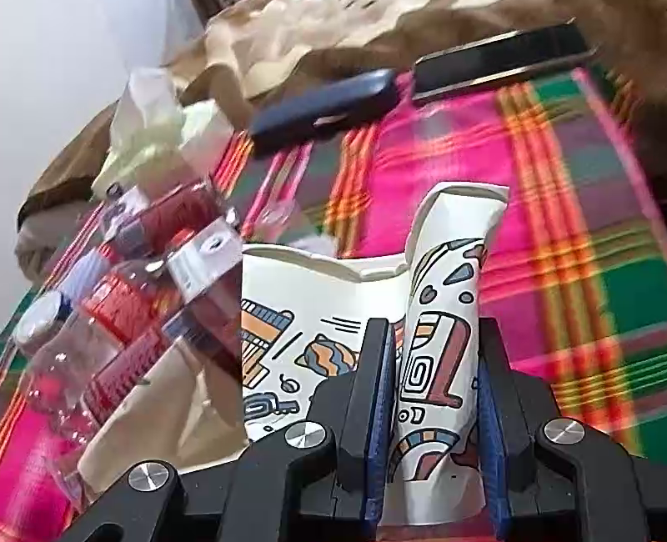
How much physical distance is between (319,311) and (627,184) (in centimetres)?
19.7

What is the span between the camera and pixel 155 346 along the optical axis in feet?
0.793

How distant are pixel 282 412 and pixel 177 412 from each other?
124 millimetres

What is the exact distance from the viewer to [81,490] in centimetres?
23.5

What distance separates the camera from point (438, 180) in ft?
1.030

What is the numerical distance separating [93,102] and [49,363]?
1741mm

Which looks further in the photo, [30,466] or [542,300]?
[30,466]

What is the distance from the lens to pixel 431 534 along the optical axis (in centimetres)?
16.6

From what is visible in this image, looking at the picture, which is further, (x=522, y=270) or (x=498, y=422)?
(x=522, y=270)

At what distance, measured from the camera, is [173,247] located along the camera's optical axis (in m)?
0.331

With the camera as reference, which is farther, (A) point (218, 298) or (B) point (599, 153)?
(B) point (599, 153)

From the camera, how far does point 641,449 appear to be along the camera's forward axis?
0.149 m

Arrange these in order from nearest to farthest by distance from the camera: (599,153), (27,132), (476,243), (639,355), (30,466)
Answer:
(476,243) < (639,355) < (599,153) < (30,466) < (27,132)

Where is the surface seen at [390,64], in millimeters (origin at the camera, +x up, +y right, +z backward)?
(240, 62, -565)

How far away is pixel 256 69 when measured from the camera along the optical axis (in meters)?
0.838

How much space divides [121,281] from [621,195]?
28.6cm

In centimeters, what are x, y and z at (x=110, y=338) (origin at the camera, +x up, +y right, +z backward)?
(-4.2, -13.1, -27.9)

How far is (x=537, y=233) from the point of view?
24.5 centimetres

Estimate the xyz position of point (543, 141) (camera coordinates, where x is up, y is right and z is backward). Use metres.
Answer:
(0.080, 0.130, -0.295)

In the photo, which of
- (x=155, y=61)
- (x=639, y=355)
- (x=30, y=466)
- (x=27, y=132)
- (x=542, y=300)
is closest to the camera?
(x=639, y=355)

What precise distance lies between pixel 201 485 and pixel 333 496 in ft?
0.070

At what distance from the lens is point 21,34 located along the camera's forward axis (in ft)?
4.550

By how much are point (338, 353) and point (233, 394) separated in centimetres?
11.9
